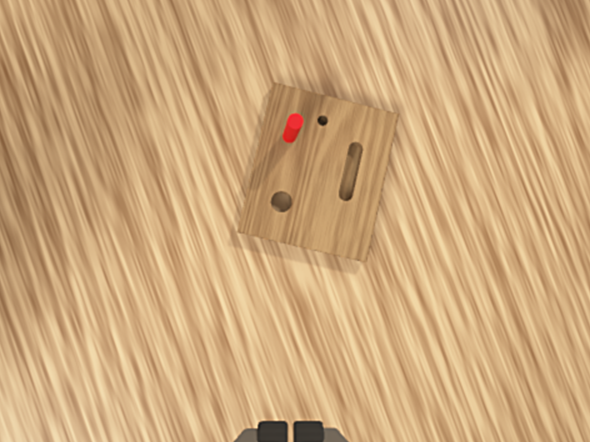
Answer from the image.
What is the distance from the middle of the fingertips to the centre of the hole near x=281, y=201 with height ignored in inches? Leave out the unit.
2.7

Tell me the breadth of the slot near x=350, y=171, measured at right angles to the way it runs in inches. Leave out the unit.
0.3

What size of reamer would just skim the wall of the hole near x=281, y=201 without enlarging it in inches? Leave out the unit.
0.5

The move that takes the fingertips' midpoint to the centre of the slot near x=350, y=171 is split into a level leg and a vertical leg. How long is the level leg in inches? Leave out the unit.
3.9

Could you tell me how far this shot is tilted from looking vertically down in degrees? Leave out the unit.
6

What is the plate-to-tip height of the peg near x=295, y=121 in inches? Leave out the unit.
1.5

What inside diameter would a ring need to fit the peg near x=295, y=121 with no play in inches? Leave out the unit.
0.3

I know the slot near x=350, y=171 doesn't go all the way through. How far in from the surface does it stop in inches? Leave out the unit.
0.4

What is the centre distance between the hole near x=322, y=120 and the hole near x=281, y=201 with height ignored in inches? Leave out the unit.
2.1

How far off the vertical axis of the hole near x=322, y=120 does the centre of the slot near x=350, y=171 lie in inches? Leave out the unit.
1.3

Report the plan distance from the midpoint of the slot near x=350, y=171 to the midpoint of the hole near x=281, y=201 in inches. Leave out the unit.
1.7

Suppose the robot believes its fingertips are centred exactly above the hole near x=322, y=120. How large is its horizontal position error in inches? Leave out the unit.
4.7

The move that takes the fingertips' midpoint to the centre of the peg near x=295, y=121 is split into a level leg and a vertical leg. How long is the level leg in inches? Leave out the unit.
4.2

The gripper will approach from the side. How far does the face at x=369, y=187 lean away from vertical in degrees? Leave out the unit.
90

